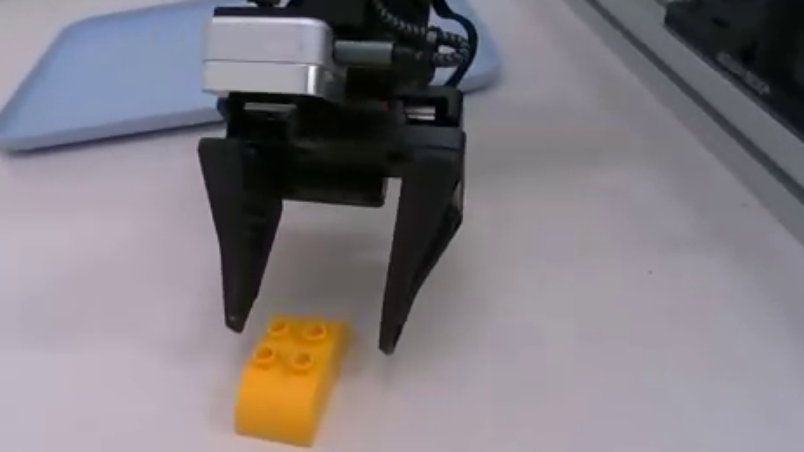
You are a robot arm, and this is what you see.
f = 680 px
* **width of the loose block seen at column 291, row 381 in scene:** 3.7cm
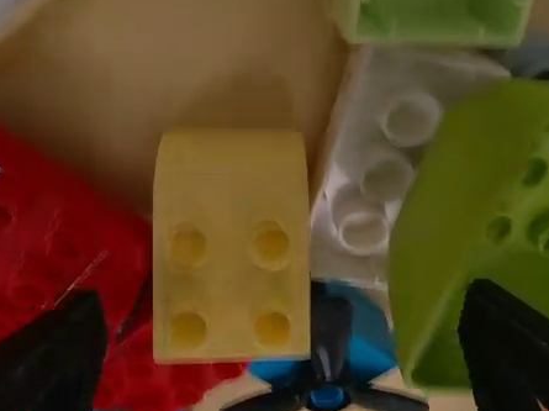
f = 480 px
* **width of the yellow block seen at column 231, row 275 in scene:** 3.3cm
